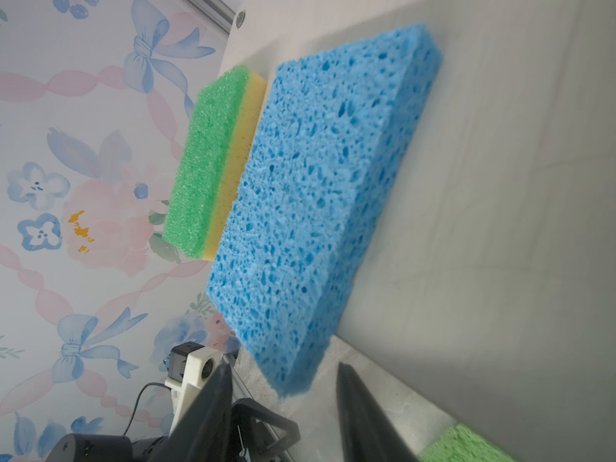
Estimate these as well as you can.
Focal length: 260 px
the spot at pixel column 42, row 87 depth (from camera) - 0.37 m.
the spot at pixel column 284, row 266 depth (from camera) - 0.10 m.
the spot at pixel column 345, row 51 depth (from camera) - 0.10 m.
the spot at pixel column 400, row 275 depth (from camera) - 0.09 m.
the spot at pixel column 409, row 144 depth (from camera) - 0.09 m.
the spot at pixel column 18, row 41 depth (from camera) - 0.34 m.
